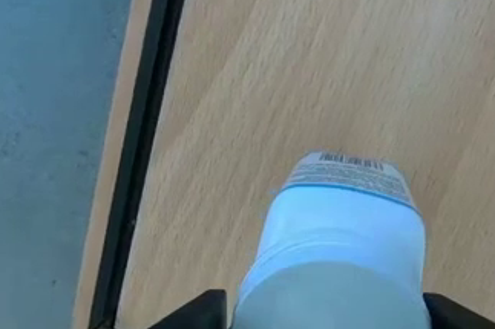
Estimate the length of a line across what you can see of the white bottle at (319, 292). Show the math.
Actual span ≈ 3.3 cm
Edges: (243, 280), (426, 310)
Span in pixels = √((426 - 243)² + (310 - 280)²) = 185 px
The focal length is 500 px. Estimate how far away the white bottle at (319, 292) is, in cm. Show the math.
Depth = focal length · actual span / span in pixels = 500 · 3.3 / 185 = 8.9 cm
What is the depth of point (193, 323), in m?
0.085
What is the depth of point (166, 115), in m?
0.186
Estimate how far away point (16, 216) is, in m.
1.258
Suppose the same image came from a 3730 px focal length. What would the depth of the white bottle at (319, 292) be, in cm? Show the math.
Depth = focal length · actual span / span in pixels = 3730 · 3.3 / 185 = 66.5 cm
